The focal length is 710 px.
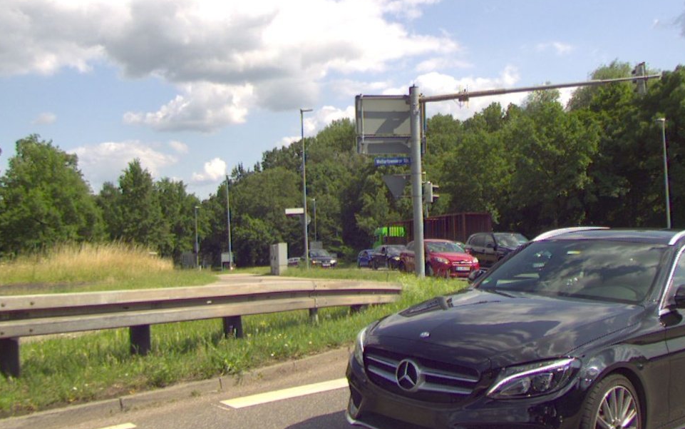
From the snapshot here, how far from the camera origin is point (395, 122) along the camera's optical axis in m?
20.8

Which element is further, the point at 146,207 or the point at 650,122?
the point at 146,207

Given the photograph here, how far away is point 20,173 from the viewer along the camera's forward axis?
66558 mm

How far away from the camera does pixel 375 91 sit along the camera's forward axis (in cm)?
2071

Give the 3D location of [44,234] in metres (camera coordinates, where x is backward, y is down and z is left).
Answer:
(-66.46, 1.82, 28.57)

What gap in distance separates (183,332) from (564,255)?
4.37m

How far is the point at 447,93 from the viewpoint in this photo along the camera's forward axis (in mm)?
20564

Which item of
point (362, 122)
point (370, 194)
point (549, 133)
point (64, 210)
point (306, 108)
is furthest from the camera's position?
point (370, 194)

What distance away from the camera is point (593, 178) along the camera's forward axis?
4832 centimetres

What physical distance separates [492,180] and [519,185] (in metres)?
4.48

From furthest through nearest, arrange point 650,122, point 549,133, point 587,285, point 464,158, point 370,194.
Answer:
point 370,194 → point 464,158 → point 549,133 → point 650,122 → point 587,285

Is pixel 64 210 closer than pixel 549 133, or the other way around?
pixel 549 133

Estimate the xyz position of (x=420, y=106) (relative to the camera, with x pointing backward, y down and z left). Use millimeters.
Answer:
(-20964, -3040, -2294)

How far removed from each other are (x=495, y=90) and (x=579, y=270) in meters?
15.2

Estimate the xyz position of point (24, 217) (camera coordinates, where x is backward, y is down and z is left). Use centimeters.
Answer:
(-6479, 25, 2972)

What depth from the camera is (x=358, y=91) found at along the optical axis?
20642 mm

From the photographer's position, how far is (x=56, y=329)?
18.1ft

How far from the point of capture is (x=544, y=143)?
50.2 m

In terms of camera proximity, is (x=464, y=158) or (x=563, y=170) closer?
(x=563, y=170)

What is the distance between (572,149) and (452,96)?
3153cm

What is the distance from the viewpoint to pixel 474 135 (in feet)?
198

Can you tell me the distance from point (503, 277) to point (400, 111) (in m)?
15.4

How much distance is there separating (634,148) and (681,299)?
46919 millimetres
